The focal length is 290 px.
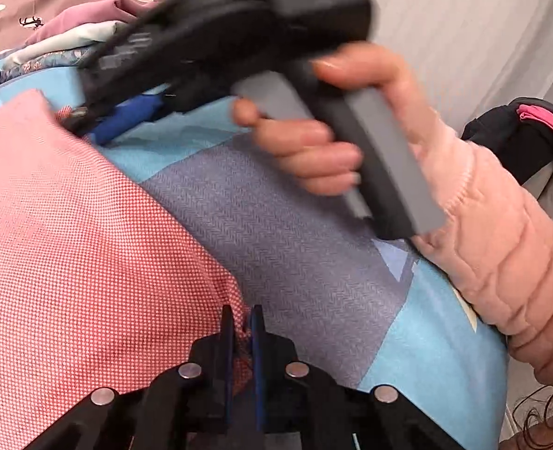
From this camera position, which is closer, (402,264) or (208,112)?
(402,264)

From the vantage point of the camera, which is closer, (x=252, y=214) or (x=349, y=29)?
(x=349, y=29)

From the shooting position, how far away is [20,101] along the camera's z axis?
15.0 centimetres

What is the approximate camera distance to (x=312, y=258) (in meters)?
0.166

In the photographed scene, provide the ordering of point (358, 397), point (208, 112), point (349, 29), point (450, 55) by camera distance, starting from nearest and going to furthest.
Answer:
point (358, 397) → point (349, 29) → point (208, 112) → point (450, 55)

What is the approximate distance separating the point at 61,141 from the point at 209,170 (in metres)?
0.099

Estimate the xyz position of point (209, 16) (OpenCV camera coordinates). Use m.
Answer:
(-0.020, -0.070, 0.075)

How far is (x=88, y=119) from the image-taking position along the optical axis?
0.129 meters

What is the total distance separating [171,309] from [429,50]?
3.673 ft

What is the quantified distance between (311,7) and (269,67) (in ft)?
0.127

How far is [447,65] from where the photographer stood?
0.777 meters

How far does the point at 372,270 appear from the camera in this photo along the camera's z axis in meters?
0.179

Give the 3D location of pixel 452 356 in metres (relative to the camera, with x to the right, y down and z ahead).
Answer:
(0.128, 0.090, 0.159)

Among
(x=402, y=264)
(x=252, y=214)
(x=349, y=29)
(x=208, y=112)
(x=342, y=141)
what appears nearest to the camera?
(x=349, y=29)

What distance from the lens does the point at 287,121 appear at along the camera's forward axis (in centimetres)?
12.3

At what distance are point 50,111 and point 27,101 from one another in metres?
0.038

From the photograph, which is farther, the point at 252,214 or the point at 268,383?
the point at 252,214

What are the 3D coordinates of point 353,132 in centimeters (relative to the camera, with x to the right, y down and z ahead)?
(3.5, -4.1, 12.1)

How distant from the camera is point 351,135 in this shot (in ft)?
0.400

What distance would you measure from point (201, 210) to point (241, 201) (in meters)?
0.027

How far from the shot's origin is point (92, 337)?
0.283ft

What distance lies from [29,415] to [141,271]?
80 mm

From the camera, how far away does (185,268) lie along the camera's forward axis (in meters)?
0.117
